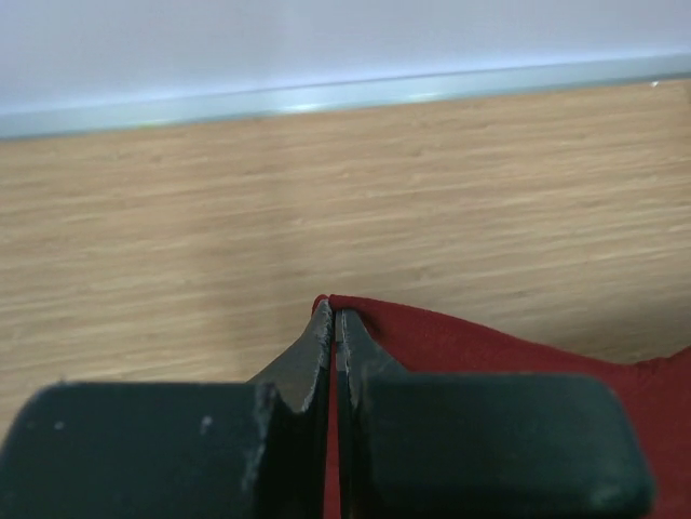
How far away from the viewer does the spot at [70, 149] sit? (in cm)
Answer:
From the lens, the spot at [70, 149] is about 37.3cm away.
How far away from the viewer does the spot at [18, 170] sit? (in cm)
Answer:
From the lens, the spot at [18, 170] is about 36.6cm away.
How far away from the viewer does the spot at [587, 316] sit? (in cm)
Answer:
From the lens, the spot at [587, 316] is about 37.4cm away.
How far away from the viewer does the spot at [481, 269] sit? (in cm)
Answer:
From the lens, the spot at [481, 269] is about 37.5cm away.
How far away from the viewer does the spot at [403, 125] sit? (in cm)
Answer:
From the lens, the spot at [403, 125] is about 40.1cm away.
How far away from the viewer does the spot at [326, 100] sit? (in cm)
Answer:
From the lens, the spot at [326, 100] is about 40.7cm away.
